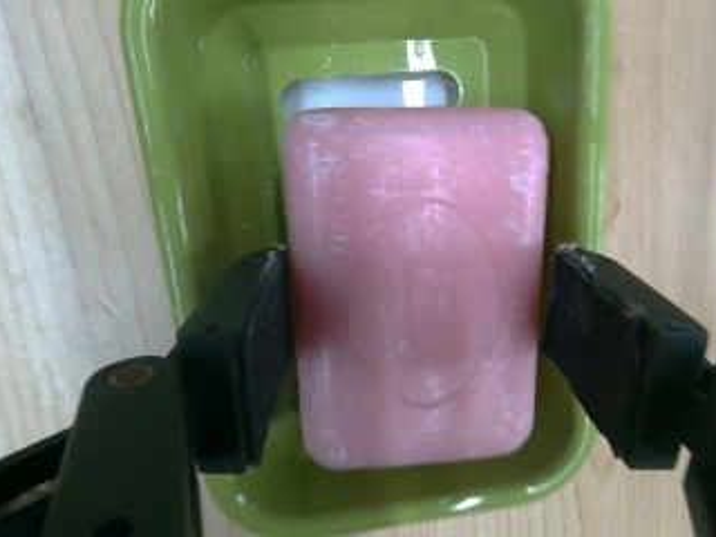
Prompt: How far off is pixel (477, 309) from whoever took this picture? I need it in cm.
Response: Approximately 8.5 centimeters

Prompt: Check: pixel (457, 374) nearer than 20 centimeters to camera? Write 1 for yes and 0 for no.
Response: 1

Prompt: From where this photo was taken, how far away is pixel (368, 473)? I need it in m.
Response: Approximately 0.120 meters

